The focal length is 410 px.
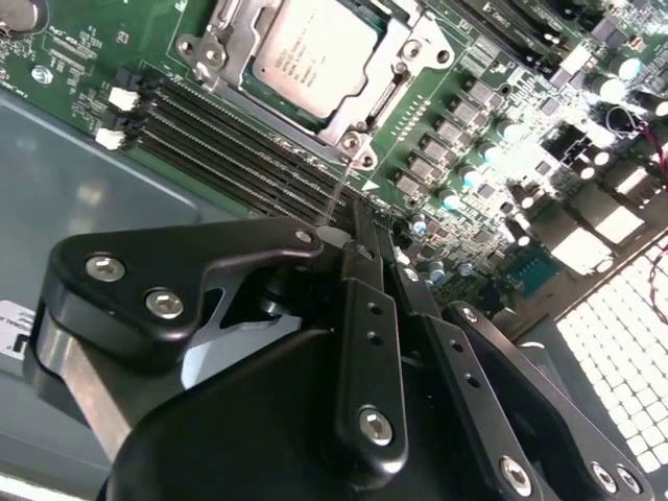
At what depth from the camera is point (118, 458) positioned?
5.4cm

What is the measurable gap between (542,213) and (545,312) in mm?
51

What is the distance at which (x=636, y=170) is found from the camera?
18.2 centimetres

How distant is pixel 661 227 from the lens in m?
0.176

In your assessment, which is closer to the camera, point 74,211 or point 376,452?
point 376,452

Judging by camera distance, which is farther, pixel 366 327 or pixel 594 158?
pixel 594 158

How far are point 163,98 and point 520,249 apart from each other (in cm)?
19.5

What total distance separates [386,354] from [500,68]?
5.90 inches

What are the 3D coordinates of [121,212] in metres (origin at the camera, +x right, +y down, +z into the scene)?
(-0.102, -0.017, 0.198)

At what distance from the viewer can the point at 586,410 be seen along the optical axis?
0.167 m

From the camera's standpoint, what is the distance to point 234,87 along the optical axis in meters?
0.182

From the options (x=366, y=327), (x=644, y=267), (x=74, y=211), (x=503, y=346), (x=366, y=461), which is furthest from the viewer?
(x=74, y=211)

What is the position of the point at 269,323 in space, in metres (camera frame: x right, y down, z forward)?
(-0.016, 0.020, 0.108)

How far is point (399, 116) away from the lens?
0.620 feet

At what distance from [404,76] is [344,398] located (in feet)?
0.496

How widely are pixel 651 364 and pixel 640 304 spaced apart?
0.088ft

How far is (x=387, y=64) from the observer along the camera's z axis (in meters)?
0.171

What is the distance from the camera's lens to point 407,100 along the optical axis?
0.185m

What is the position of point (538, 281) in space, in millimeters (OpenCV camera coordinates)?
(111, 18, 221)

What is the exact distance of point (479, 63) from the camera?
17.5cm

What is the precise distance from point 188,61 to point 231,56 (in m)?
0.021

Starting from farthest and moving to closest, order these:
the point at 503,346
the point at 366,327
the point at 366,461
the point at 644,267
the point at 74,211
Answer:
the point at 74,211
the point at 644,267
the point at 503,346
the point at 366,327
the point at 366,461

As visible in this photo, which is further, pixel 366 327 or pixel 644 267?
pixel 644 267
